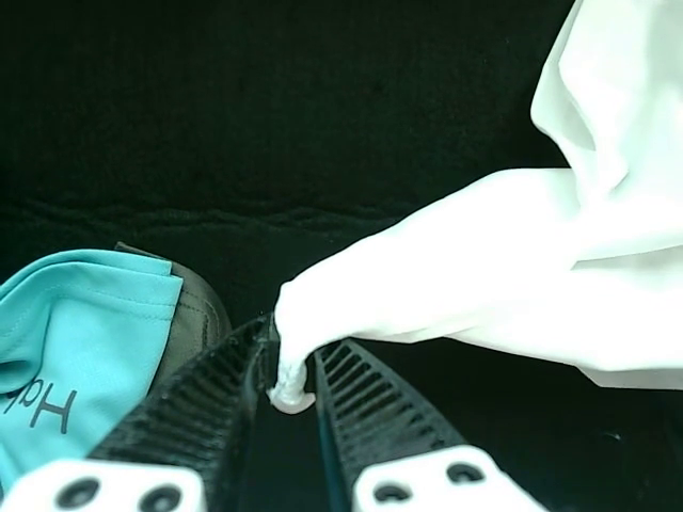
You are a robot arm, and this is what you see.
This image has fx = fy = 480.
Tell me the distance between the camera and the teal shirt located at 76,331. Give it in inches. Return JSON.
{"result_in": 8.2}
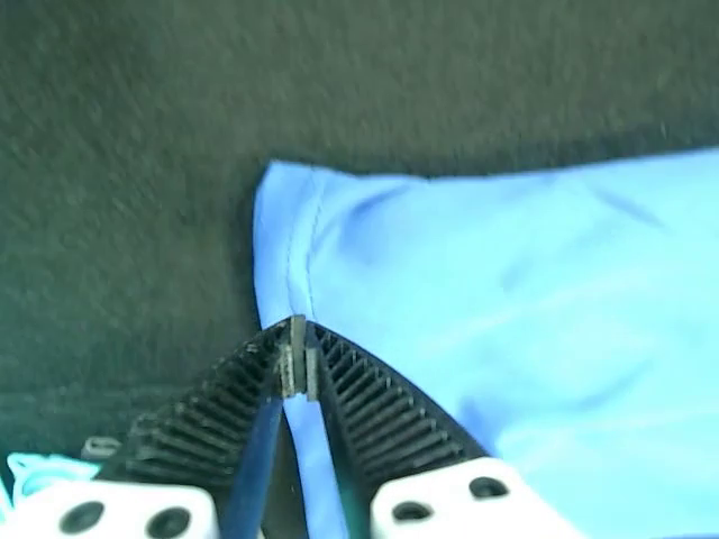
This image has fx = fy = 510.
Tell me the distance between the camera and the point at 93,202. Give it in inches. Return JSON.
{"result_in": 6.0}
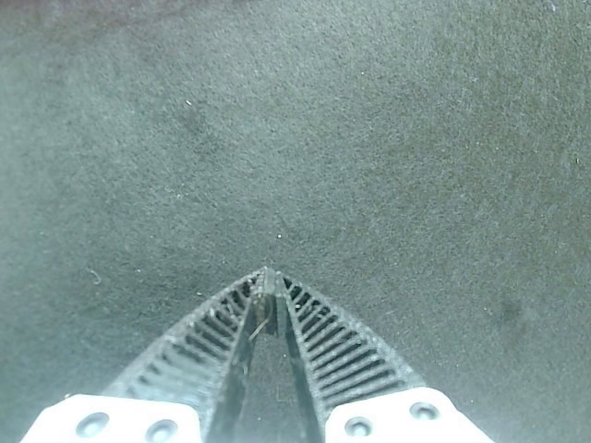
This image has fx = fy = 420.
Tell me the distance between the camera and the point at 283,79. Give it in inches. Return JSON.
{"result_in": 6.9}
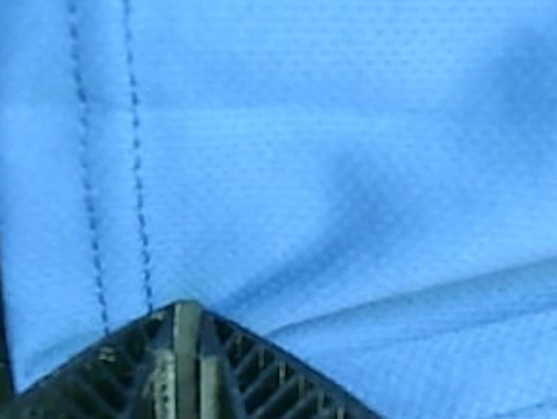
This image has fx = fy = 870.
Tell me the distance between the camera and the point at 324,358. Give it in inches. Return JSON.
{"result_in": 4.9}
